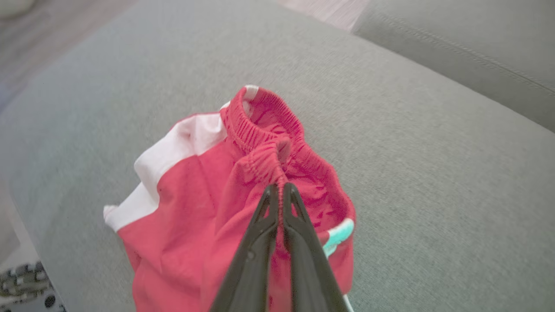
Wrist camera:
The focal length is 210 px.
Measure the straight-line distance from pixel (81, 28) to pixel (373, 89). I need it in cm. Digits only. 153
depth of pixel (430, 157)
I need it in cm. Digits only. 21
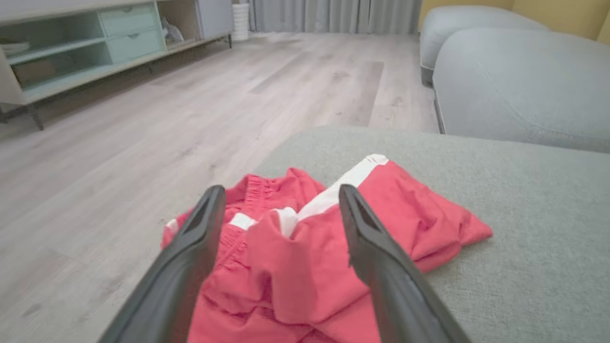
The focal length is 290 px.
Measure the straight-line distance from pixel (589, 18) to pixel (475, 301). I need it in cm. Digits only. 175
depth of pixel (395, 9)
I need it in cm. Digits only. 320
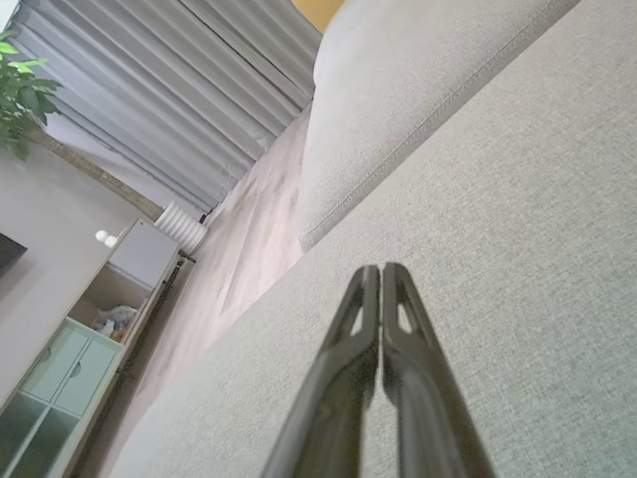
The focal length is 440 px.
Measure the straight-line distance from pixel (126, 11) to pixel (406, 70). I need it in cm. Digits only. 353
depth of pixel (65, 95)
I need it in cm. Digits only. 384
